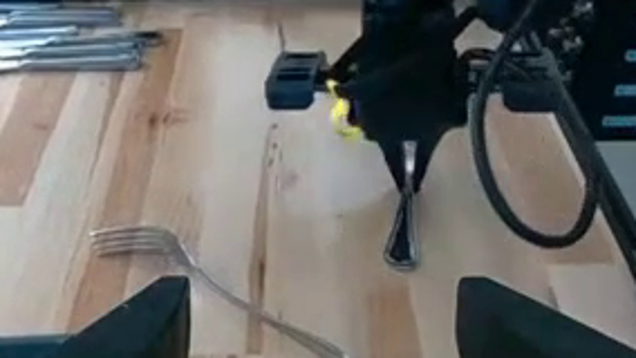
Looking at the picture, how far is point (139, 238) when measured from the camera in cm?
47.9

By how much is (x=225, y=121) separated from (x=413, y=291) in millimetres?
222

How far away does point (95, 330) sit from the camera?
0.276ft

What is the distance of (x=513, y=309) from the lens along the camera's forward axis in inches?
3.74

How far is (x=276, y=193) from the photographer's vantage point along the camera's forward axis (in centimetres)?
52.0

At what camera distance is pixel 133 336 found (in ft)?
0.27

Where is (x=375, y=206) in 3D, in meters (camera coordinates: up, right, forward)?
(-0.020, 0.039, 0.510)

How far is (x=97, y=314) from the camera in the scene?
1.403 feet

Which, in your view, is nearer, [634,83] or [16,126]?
[16,126]

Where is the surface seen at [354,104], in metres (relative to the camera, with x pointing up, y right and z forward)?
(0.045, 0.021, 0.442)

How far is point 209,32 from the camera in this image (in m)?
0.70

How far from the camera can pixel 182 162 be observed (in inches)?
21.45

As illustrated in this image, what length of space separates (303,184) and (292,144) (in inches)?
1.90

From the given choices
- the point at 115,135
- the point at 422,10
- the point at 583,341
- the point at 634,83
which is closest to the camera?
the point at 583,341

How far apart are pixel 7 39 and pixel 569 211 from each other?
526 mm

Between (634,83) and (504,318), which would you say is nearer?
(504,318)

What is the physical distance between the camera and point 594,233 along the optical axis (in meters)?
0.50

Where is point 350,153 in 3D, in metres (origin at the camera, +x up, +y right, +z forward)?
(0.020, 0.024, 0.557)

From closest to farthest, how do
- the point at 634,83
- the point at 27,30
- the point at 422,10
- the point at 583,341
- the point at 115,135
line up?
the point at 583,341 < the point at 422,10 < the point at 115,135 < the point at 27,30 < the point at 634,83

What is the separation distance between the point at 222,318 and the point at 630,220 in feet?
0.92

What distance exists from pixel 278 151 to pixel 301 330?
0.569ft

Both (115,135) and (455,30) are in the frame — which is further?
(115,135)

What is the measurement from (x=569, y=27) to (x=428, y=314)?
0.46 metres
